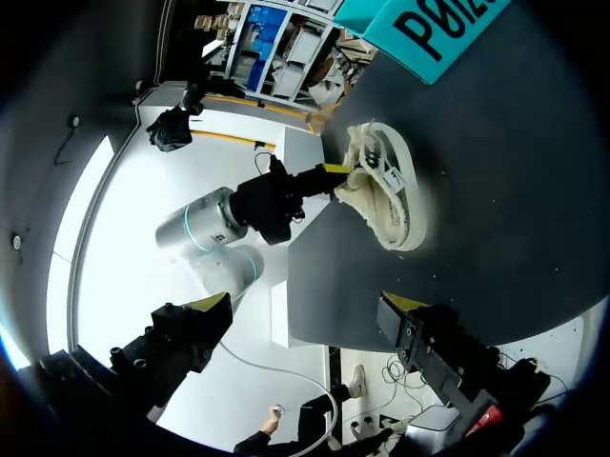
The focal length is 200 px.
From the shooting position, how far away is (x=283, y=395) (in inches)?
49.35

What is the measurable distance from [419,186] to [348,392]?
1573mm

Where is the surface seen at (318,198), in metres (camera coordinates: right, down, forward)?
(0.034, -0.075, 0.547)

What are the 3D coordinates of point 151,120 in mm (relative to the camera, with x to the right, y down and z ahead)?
(-1923, -1312, 1678)

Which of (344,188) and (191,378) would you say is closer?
(344,188)

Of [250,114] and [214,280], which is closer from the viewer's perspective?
[214,280]

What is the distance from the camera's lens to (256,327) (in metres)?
1.444

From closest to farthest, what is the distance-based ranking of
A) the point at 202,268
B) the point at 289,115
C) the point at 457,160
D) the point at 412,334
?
the point at 412,334, the point at 457,160, the point at 202,268, the point at 289,115

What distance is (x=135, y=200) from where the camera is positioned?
1.368 meters

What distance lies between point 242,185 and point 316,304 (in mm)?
393

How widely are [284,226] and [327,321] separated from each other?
1.068ft

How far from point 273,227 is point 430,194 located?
0.237 meters

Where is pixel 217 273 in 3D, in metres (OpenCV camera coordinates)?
(-0.158, 0.085, 0.330)

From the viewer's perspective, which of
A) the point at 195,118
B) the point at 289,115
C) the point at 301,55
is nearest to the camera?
the point at 301,55

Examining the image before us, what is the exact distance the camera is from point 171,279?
130.2cm

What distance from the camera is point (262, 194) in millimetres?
287

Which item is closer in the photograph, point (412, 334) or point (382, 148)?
point (412, 334)

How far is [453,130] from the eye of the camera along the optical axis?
212 mm

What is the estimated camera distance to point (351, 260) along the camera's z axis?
1.410ft

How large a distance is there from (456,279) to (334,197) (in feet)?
1.290

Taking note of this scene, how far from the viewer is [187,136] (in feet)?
3.958

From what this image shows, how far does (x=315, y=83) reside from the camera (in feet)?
6.922

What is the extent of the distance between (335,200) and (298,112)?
203.8 cm
